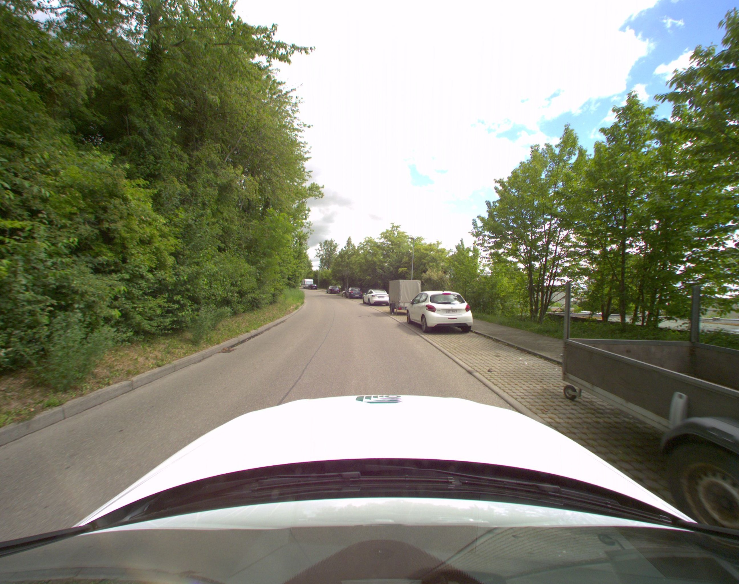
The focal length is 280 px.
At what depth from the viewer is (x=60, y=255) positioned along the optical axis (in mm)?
4190

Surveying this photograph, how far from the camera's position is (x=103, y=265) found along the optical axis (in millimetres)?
4969

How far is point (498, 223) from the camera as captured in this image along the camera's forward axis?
35.8 ft

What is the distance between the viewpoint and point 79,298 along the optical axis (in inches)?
166

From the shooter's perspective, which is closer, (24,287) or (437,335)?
(24,287)

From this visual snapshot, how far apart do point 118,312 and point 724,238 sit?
1411 centimetres

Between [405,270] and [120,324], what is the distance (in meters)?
24.0

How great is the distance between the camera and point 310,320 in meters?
14.1

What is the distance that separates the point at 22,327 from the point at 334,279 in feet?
198

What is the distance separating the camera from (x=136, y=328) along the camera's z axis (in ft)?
18.2

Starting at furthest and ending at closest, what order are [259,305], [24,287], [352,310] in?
[352,310] → [259,305] → [24,287]

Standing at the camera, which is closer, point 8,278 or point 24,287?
point 8,278

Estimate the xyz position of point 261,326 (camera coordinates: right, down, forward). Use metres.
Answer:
(-4.50, 1.41, 11.01)

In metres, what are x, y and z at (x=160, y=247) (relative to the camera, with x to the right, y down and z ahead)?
(-4.51, -0.89, 5.82)

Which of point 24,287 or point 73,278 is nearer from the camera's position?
point 24,287

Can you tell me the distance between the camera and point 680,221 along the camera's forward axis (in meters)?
6.42

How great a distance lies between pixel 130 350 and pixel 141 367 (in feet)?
1.90

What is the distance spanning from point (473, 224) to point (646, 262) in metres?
7.15

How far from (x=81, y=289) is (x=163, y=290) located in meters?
2.08

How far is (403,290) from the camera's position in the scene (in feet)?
52.1

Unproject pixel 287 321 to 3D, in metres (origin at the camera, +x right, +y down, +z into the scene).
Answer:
(-4.35, 1.56, 13.86)

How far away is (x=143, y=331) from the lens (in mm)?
5860

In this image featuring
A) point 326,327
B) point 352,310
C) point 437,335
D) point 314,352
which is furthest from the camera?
point 352,310
